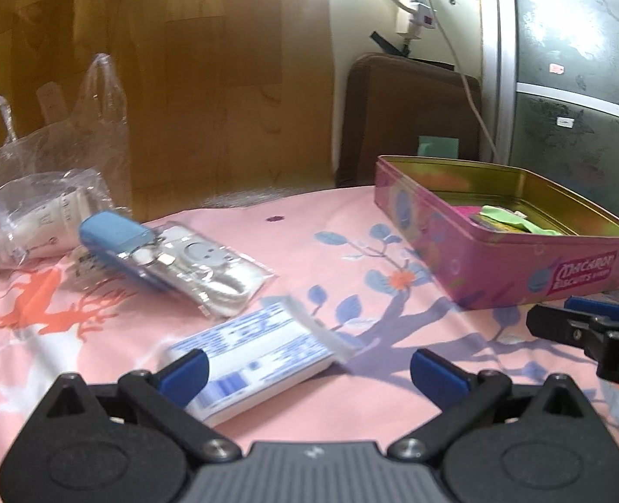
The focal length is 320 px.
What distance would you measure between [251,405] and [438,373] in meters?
0.102

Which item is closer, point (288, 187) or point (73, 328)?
point (73, 328)

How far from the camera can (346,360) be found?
0.197m

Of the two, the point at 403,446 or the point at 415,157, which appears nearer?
the point at 403,446

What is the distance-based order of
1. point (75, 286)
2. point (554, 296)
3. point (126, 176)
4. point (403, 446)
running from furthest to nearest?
point (126, 176)
point (75, 286)
point (554, 296)
point (403, 446)

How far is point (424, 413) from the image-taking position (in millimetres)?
158

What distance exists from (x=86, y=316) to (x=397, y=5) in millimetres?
613

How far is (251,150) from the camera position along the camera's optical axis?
506mm

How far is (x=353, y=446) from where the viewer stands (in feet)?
0.190

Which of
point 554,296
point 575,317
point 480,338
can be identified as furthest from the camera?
point 554,296

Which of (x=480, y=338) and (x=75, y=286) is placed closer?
(x=480, y=338)

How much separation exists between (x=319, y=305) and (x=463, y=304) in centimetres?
12.0

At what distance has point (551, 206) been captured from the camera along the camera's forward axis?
0.434m

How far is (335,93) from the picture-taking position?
1.683 ft

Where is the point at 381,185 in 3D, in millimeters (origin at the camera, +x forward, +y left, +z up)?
(453, -104, 96)

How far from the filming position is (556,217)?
425 millimetres

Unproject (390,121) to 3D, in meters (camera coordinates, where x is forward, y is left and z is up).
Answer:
(0.554, -0.149, 0.243)

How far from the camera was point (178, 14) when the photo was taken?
35.4 cm

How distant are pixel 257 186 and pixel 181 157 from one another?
0.455 ft

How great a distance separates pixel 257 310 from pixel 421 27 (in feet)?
1.909

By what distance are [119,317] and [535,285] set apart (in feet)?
1.193

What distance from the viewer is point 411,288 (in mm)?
266

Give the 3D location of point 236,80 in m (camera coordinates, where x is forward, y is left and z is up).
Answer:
(0.439, 0.112, 0.265)
